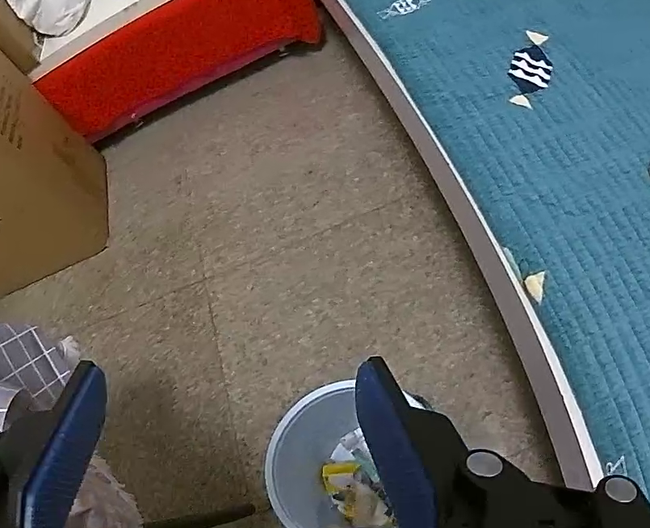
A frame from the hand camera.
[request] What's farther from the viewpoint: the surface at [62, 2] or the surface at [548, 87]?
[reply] the surface at [62, 2]
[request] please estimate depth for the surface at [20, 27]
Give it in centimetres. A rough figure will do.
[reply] 107 cm
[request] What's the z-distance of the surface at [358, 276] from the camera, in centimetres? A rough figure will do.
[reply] 105 cm
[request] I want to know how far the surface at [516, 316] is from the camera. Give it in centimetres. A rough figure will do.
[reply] 59 cm
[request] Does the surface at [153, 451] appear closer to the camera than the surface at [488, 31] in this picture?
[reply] no
